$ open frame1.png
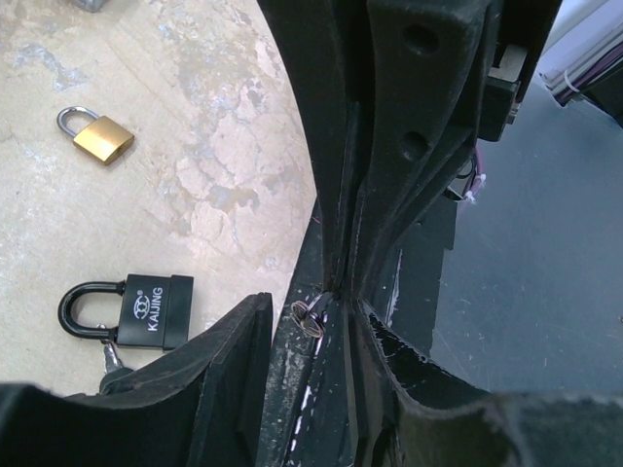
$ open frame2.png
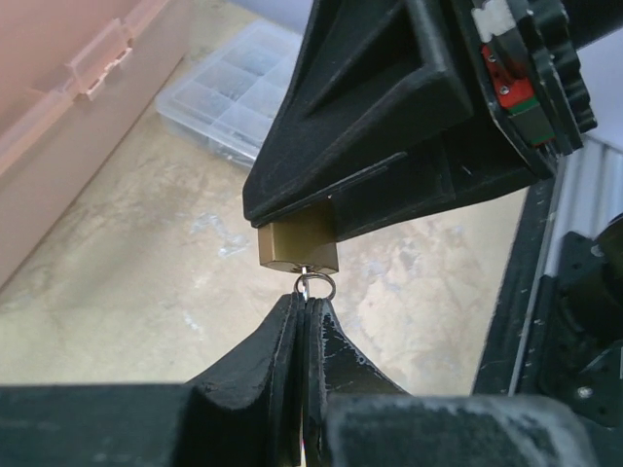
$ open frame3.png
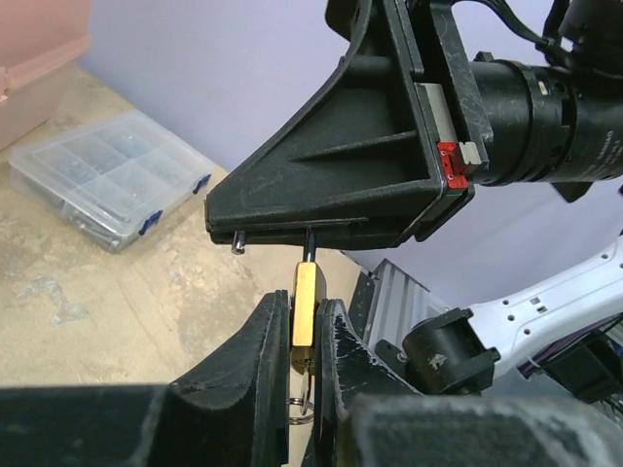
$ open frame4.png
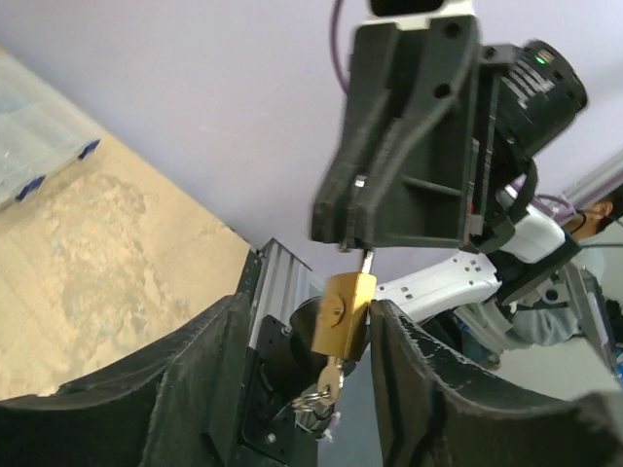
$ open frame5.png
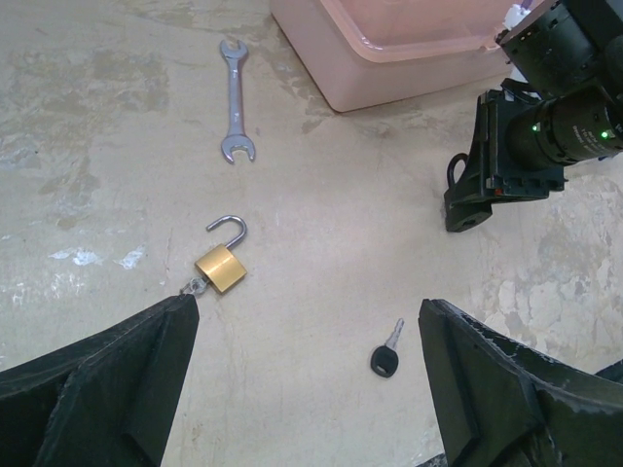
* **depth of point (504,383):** 0.079 m
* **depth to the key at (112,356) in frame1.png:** 0.303 m
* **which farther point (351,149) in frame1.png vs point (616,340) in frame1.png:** point (616,340) in frame1.png
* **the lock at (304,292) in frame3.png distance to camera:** 0.133 m
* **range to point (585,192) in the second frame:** 0.501 m
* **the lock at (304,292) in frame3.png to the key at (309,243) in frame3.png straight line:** 0.031 m
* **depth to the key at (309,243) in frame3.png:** 0.160 m
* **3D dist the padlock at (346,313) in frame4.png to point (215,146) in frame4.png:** 0.588 m
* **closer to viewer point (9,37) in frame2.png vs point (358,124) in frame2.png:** point (358,124) in frame2.png
